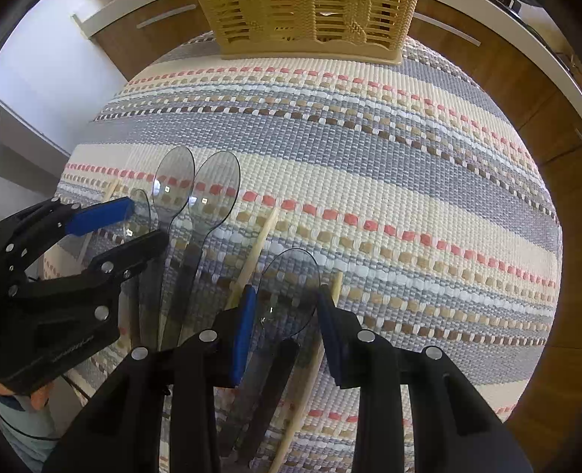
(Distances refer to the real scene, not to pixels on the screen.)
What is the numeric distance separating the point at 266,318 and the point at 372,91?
18.8cm

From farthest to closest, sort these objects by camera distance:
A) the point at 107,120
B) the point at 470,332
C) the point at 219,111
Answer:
the point at 107,120 > the point at 219,111 > the point at 470,332

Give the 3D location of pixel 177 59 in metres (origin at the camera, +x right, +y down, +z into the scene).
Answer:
(-0.134, -0.212, 0.190)

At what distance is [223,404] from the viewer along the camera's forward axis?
12.0 centimetres

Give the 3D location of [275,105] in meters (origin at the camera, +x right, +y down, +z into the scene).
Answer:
(-0.012, -0.102, 0.159)

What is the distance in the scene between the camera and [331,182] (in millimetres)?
142

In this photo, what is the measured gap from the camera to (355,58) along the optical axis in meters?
0.161

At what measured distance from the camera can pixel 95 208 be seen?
11.7 cm

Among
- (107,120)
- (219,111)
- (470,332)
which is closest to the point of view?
(470,332)

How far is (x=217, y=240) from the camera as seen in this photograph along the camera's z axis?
14.1cm

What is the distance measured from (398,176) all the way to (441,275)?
72 millimetres

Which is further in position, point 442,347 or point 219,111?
point 219,111

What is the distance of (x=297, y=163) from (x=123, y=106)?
232 millimetres

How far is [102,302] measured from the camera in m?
0.078

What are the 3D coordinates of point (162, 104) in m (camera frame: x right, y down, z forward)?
(-0.126, -0.131, 0.174)

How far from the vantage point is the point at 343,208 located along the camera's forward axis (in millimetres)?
138

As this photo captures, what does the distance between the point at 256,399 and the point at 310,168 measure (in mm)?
156

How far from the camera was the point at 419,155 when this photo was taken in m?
0.141

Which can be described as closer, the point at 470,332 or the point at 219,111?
the point at 470,332

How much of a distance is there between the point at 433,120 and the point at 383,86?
5.1 cm

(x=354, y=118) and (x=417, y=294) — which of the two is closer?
(x=417, y=294)

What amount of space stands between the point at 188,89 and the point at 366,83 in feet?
0.540

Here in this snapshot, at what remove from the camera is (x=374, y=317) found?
12.5 cm
